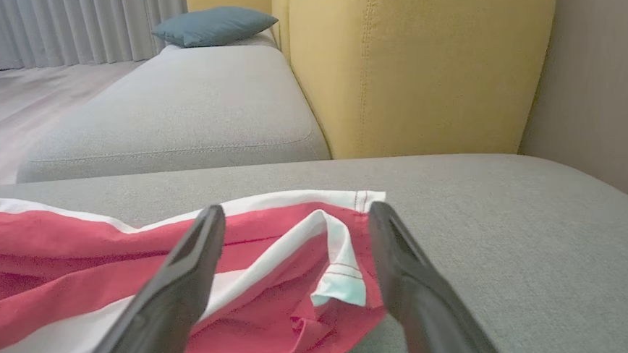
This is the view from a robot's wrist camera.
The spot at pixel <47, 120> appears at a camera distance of 71.5 inches.
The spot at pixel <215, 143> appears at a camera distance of 24.0 inches.
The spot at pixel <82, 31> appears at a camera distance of 129.1 inches.
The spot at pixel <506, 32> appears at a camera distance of 20.6 inches.
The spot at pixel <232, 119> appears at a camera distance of 25.9 inches.
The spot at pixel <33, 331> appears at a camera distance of 7.0 inches.
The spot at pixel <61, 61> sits 132.3 inches from the camera.
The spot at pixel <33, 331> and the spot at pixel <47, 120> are 83.3 inches apart.
